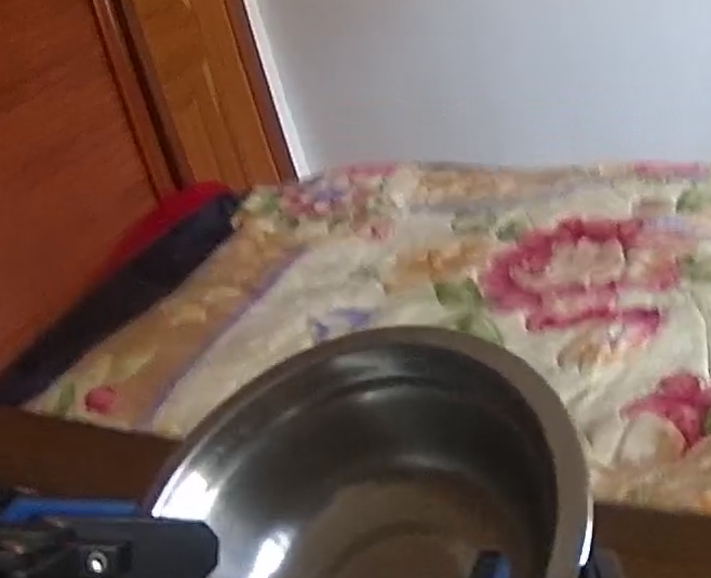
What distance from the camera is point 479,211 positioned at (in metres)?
1.209

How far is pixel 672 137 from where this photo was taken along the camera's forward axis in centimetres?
182.2

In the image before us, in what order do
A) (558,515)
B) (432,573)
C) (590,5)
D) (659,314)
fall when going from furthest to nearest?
(590,5), (659,314), (432,573), (558,515)

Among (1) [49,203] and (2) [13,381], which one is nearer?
(2) [13,381]

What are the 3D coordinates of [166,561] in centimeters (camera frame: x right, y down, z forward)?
(-4.6, 6.0, 17.5)

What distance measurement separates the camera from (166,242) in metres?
1.252

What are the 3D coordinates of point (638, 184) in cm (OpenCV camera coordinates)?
(41.2, -16.2, 113.6)

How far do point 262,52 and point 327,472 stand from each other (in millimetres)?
2216

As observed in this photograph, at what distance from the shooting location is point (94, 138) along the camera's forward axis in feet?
4.006

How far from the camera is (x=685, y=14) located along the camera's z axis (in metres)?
1.657

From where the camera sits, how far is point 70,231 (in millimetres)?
1189

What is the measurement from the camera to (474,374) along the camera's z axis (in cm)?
17.7

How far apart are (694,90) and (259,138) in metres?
1.190

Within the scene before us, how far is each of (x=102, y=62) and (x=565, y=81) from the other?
1.151 metres

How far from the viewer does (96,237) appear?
1.228 m

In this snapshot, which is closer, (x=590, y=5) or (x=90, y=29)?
(x=90, y=29)

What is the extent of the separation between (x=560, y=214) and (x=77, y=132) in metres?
0.748

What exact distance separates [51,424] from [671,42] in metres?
1.664

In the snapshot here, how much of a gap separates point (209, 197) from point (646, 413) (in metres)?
0.877

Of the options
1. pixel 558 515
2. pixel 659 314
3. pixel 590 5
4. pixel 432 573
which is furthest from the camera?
pixel 590 5

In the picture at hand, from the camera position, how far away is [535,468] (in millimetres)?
162

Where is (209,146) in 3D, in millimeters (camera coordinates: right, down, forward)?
(-403, -384, 2128)

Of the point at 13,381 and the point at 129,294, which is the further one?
the point at 129,294
